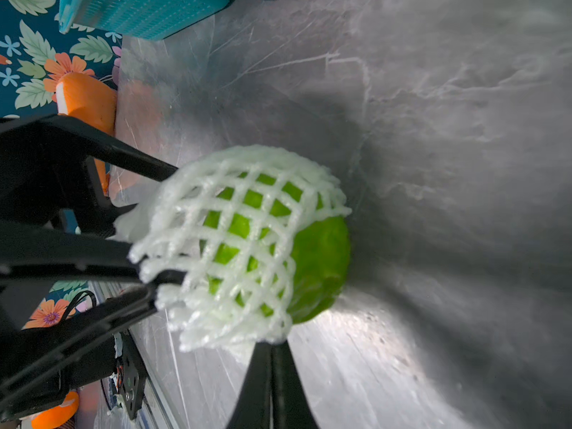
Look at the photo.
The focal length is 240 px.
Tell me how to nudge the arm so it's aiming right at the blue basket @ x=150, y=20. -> left by 5.0 inches, then up by 5.6 inches
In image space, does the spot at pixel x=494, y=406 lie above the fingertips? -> no
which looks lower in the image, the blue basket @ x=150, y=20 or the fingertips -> the fingertips
